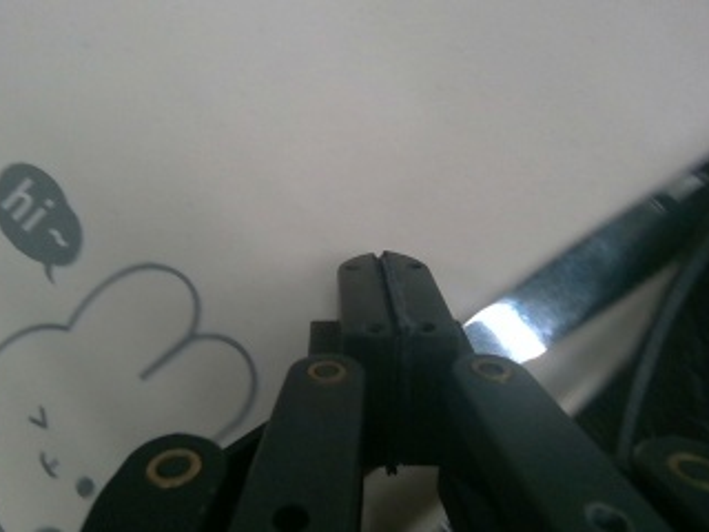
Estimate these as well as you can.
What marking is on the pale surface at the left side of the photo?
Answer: It has a grey line drawing of a cartoon face with a speech bubble that reads "hi ~".
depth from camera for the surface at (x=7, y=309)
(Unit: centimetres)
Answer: Approx. 11.8 cm.
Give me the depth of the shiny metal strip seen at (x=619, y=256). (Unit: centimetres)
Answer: Approx. 11.5 cm.
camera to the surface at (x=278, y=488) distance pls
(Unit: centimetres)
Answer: Approx. 5.0 cm.
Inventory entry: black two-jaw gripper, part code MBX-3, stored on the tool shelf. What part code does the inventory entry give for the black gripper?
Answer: MBX-3
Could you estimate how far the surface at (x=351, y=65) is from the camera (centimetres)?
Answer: Approx. 12.5 cm.
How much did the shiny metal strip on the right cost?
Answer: Can't tell from the photo
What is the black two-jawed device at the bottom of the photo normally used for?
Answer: Gripping and holding objects
